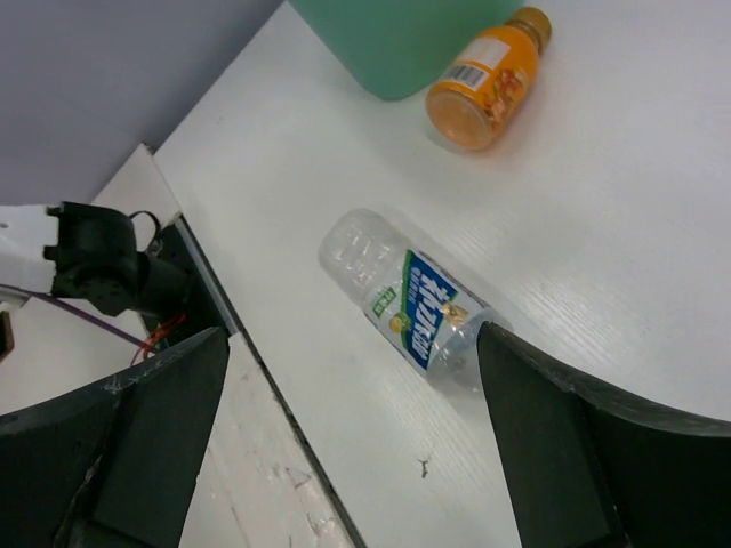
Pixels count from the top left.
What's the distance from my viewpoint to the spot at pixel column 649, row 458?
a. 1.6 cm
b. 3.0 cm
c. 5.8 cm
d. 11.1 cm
c
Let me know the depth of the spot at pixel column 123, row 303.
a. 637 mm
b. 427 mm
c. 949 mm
b
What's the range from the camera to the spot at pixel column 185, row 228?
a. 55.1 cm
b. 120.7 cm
a
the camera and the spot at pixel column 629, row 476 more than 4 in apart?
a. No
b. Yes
a
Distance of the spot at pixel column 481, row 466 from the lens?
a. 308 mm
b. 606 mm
a
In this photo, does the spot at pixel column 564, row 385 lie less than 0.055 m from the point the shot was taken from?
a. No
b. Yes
a
